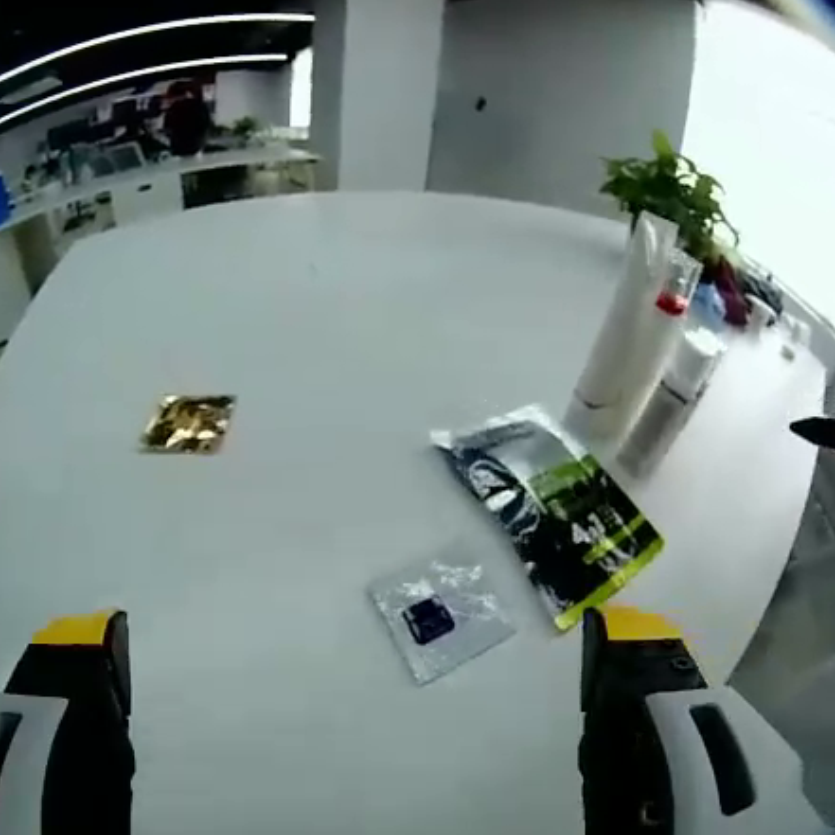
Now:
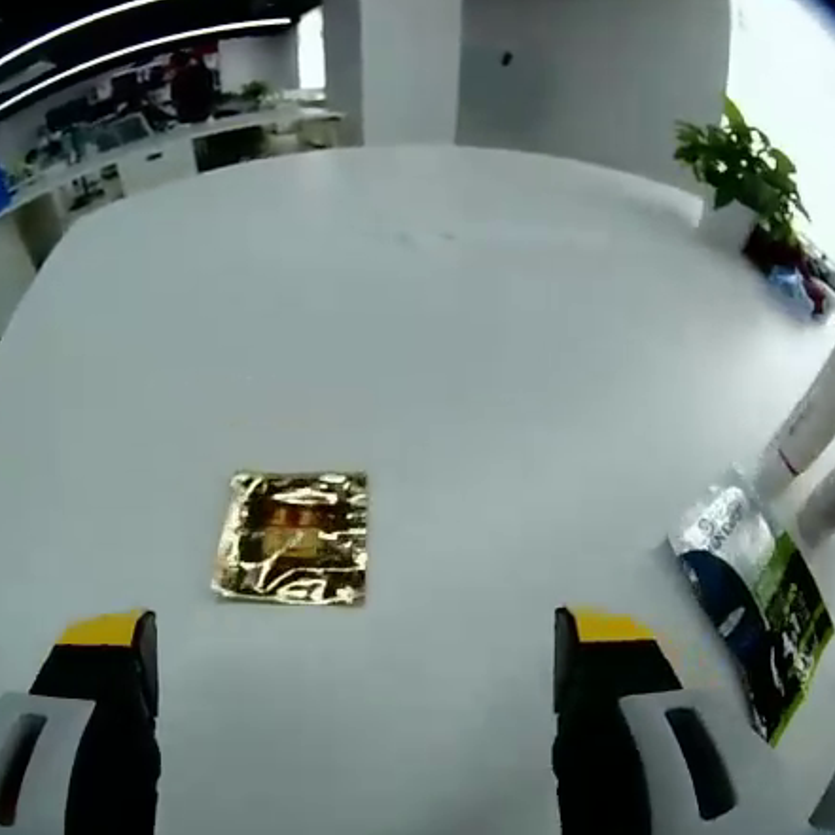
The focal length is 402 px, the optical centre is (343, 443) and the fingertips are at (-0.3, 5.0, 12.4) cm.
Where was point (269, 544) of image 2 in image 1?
[176, 425]
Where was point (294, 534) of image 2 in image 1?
[190, 421]
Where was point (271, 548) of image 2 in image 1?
[176, 427]
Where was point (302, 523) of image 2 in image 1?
[196, 415]
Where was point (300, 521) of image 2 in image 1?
[195, 414]
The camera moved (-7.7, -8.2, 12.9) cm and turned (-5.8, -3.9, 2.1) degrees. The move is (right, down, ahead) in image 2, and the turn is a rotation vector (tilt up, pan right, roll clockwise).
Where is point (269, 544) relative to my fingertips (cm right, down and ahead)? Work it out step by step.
Same point in image 1: (176, 425)
Lens distortion: small
With the camera's turn undone = (176, 425) rotated by (5.8, 3.9, -2.1) degrees = (205, 390)
Shift in y = 390 - 544 = -154 px
Pixels from centre = 390 - 443 = -53 px
Depth = (focal length * move down - pixels from centre * move ahead) / shift = (402 * (-8.2) - (-53) * 12.9) / (-154) = (-3296.4 - (-683.7)) / (-154) = -2612.7 / (-154) = 17.0 cm
Right of the camera = (x - centre x) * depth / focal length = (269 - 343) * 17.0 / 402 = -3.1 cm
Down from the camera = (y - centre y) * depth / focal length = (544 - 443) * 17.0 / 402 = 4.3 cm
From the fingertips = (right, down, depth) - fingertips = (-3.1, 4.3, 17.0) - (-0.3, 5.0, 12.4) = (-2.8, -0.7, 4.6) cm
If I closed now, would that point be between the fingertips? no
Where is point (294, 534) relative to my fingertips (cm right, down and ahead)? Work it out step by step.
Same point in image 1: (190, 421)
Lens distortion: small
With the camera's turn undone = (190, 421) rotated by (5.8, 3.9, -2.1) degrees = (218, 386)
Shift in y = 386 - 534 = -148 px
Pixels from centre = 386 - 443 = -57 px
Depth = (focal length * move down - pixels from centre * move ahead) / shift = (402 * (-8.2) - (-57) * 12.9) / (-148) = (-3296.4 - (-735.3)) / (-148) = -2561.1 / (-148) = 17.3 cm
Right of the camera = (x - centre x) * depth / focal length = (294 - 343) * 17.3 / 402 = -2.1 cm
Down from the camera = (y - centre y) * depth / focal length = (534 - 443) * 17.3 / 402 = 3.9 cm
From the fingertips = (right, down, depth) - fingertips = (-2.1, 3.9, 17.3) - (-0.3, 5.0, 12.4) = (-1.8, -1.1, 4.9) cm
If I closed now, would that point be between the fingertips? no
